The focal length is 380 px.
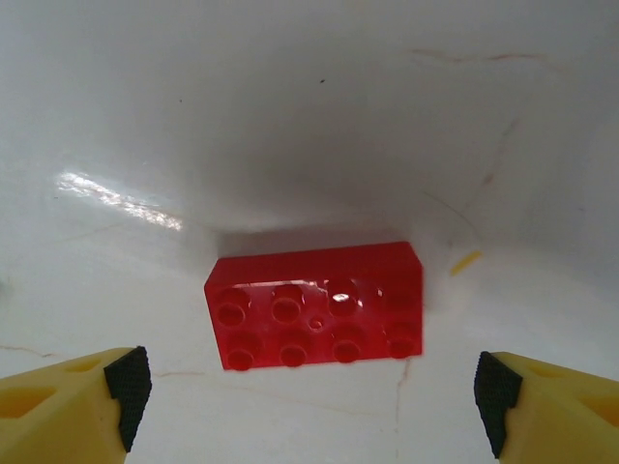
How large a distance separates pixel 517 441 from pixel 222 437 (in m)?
0.12

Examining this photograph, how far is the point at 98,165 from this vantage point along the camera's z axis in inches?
4.56

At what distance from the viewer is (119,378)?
8.1 cm

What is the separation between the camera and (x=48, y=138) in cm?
11.3

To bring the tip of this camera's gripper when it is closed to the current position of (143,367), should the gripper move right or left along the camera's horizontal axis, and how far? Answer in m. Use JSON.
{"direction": "left", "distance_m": 0.041}

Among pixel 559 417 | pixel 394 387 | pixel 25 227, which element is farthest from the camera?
pixel 394 387

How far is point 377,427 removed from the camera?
0.15m

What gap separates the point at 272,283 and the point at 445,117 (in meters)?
0.07

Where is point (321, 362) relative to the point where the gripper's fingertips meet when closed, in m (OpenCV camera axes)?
(0.003, 0.006, 0.023)

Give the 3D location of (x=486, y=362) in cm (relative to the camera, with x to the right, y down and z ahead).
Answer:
(4.2, 3.1, 8.9)

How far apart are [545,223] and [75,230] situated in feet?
0.50

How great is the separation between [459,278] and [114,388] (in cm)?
10.5

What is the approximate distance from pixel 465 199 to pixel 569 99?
0.04 m

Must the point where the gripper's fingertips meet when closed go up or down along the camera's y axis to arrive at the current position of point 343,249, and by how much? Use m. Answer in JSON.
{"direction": "up", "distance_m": 0.028}

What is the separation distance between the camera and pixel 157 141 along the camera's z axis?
113 millimetres

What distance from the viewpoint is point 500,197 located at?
117 mm

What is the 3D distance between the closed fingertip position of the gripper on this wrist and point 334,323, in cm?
2.1

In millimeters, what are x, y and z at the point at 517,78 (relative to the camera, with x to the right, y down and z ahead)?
(59, -43, 105)

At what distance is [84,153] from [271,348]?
8.2 centimetres

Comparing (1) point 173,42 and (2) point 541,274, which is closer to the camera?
(1) point 173,42

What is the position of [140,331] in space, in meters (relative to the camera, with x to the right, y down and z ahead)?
(-0.061, 0.036, 0.138)

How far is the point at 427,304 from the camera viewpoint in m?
0.13

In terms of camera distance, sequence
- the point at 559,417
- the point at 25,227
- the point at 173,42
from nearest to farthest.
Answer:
the point at 559,417 → the point at 173,42 → the point at 25,227

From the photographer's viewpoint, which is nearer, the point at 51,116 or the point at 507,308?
the point at 51,116

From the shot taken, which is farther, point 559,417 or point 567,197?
point 567,197

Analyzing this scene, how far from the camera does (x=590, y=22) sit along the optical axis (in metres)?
0.10

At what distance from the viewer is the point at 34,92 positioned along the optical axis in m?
0.11
